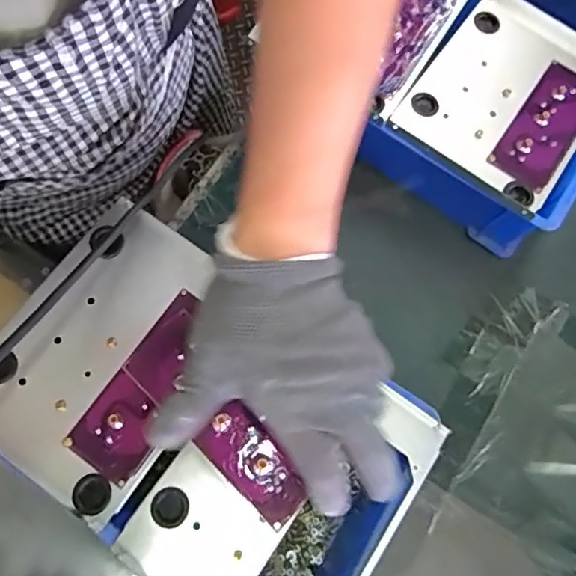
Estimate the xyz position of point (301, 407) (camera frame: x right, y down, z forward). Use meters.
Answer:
(0.007, 0.062, 0.304)

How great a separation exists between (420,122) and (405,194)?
0.274 feet

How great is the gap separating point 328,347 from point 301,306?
27 mm

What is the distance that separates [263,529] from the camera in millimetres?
396

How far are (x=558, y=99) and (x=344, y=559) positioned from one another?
17.56 inches

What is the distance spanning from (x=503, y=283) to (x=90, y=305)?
38.3cm

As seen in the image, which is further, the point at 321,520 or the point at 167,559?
the point at 321,520

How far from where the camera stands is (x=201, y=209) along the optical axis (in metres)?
0.55

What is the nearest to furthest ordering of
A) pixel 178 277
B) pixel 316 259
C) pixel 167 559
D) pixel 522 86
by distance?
pixel 316 259
pixel 167 559
pixel 178 277
pixel 522 86

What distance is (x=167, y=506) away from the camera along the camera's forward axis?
1.286 feet

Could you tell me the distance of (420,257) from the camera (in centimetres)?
55.8

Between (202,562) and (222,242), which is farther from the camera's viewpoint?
(202,562)

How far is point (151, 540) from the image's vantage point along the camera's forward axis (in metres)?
0.39

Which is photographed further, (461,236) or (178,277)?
(461,236)

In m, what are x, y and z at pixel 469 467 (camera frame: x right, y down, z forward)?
(0.156, 0.154, 0.512)

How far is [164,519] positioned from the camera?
0.39 meters

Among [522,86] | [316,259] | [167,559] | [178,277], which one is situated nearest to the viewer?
[316,259]

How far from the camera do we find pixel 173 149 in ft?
1.98

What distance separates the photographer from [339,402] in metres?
0.31

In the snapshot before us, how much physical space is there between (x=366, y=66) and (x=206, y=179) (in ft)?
0.91

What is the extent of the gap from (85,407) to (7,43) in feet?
0.88

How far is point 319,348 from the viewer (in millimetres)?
312

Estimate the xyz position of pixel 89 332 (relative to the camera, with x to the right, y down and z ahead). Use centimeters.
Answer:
(-15.0, 3.3, 42.4)
